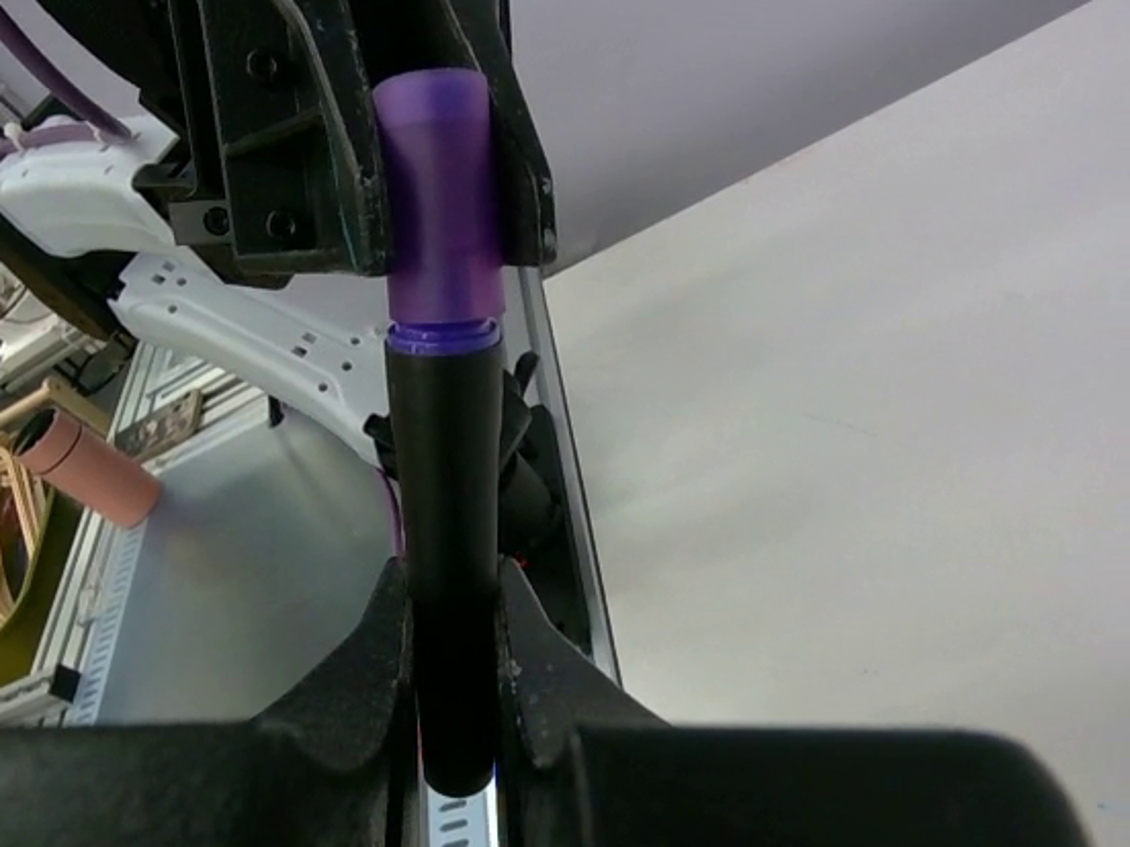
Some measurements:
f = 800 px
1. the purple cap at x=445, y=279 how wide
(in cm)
Something like 1.3 cm.
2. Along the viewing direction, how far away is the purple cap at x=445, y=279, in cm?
9.9 cm from the camera.
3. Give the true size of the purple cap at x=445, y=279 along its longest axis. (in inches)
1.2 in, roughly.
